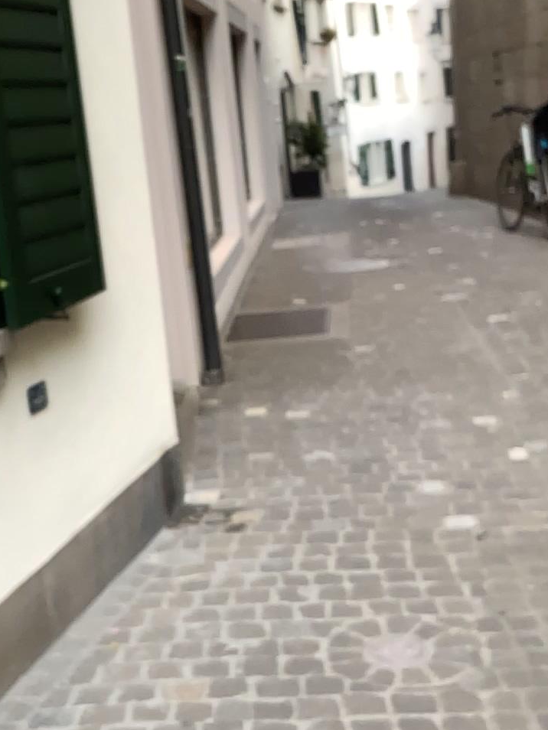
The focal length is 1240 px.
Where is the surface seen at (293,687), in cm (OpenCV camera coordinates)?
(5, 78, 302)

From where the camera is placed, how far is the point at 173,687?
10.0 feet

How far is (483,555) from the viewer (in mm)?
3795

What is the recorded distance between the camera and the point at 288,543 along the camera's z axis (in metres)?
3.96

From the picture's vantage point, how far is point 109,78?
3902mm

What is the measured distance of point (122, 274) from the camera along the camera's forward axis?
3991mm

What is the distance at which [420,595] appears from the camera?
3.53m

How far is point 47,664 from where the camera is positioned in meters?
3.20

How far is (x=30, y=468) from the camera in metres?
3.31

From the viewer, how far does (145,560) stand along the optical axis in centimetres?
389
